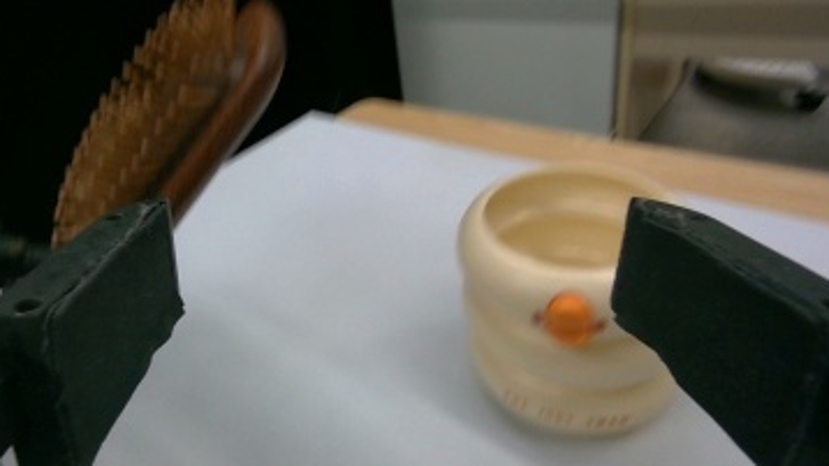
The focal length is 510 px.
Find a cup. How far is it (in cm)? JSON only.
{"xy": [559, 302], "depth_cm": 19.1}
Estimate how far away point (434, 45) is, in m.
1.696
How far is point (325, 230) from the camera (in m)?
0.425
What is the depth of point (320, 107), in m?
1.666
